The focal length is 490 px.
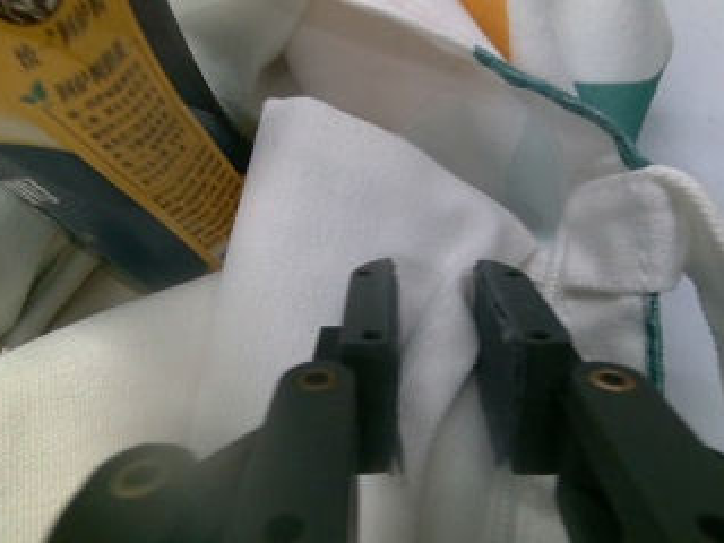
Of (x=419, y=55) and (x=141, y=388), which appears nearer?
(x=141, y=388)

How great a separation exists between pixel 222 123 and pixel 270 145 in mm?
16

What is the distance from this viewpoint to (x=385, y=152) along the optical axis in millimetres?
99

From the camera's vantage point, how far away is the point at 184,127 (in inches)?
4.23

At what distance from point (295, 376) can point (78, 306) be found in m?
0.12

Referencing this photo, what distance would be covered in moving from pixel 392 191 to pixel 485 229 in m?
0.02

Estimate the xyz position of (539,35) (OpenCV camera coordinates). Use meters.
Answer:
(0.048, -0.064, 0.129)

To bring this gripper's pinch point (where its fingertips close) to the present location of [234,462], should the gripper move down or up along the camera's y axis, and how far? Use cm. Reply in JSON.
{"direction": "down", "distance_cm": 1.8}

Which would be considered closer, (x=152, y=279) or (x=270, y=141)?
(x=270, y=141)

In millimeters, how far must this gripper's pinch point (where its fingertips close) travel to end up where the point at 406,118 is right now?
59

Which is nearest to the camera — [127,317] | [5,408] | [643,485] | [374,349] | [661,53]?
[643,485]

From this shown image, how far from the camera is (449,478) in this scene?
8.4 centimetres

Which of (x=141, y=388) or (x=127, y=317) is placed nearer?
(x=141, y=388)

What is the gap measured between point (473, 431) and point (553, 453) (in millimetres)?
16

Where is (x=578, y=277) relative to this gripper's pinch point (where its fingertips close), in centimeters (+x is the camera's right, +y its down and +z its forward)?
(2.5, -0.5, -2.2)

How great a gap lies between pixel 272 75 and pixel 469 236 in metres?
0.09

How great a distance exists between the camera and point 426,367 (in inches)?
3.43

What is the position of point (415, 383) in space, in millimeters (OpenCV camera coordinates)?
(9, 20, 86)

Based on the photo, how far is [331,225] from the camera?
3.69 inches

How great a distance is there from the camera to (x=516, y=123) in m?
0.13

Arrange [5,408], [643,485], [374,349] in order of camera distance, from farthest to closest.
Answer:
1. [5,408]
2. [374,349]
3. [643,485]

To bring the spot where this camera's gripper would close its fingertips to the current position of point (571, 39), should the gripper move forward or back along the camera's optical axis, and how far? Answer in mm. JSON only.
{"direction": "forward", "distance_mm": 21}

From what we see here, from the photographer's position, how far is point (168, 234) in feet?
0.40

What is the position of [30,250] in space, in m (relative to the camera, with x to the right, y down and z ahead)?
(-0.098, -0.006, 0.150)

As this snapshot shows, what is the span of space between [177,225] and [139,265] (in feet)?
0.06

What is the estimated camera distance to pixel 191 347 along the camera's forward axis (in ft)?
0.39

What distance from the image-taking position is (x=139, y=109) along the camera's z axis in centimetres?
9.5
